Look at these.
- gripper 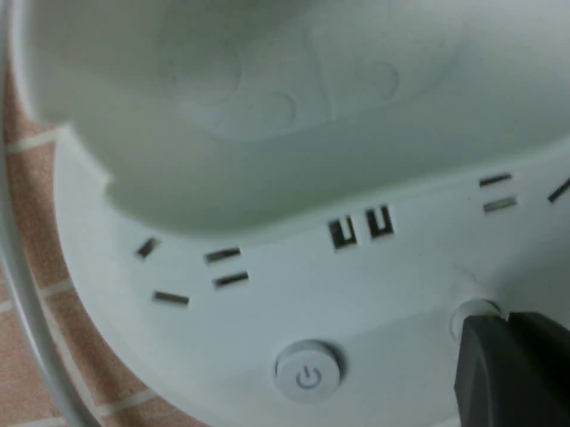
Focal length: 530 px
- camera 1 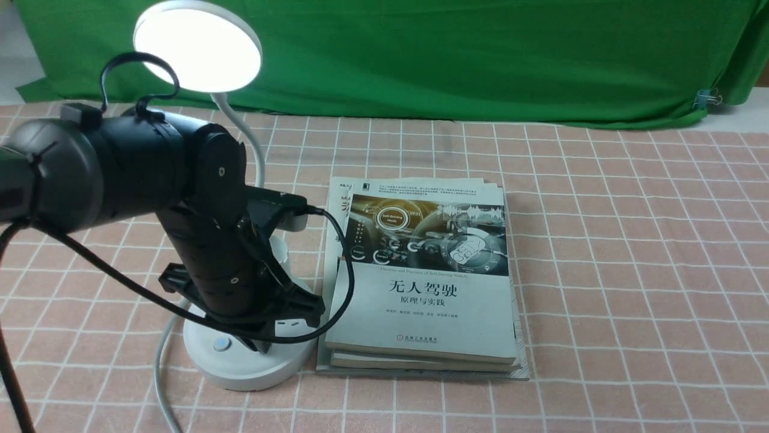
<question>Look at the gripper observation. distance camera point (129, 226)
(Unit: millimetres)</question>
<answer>121</answer>
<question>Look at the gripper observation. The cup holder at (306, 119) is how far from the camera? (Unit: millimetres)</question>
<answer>117</answer>
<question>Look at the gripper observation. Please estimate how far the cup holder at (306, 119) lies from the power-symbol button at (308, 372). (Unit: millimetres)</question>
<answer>61</answer>
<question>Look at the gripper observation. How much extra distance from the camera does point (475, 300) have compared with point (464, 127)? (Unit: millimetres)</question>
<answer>48</answer>
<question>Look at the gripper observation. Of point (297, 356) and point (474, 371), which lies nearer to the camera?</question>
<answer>point (474, 371)</answer>
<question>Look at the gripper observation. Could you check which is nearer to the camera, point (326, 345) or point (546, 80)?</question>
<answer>point (546, 80)</answer>
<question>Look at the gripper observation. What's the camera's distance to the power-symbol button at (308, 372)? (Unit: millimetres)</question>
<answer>130</answer>
